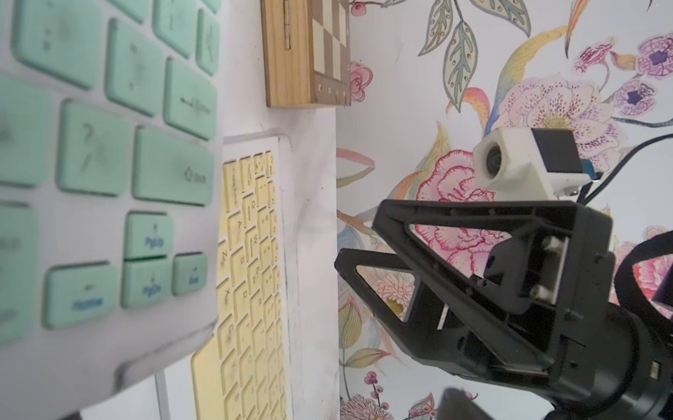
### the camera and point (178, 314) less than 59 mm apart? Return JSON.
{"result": false}

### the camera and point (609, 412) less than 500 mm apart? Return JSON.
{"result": true}

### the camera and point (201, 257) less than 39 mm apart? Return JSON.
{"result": false}

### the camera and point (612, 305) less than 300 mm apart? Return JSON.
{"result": true}

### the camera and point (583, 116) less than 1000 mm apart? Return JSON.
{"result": true}

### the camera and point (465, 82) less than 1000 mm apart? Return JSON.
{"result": true}

